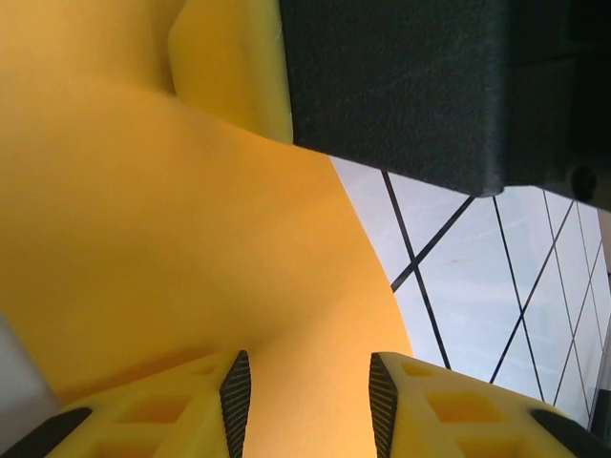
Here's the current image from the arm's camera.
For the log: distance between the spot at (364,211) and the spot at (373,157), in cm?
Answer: 8.1
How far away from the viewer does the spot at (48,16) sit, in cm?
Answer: 7.4
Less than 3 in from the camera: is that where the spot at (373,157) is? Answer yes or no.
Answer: Yes.
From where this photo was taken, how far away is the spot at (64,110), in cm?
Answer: 7.6
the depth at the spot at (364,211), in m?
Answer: 0.141
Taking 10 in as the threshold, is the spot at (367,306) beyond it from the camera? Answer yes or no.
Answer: No.
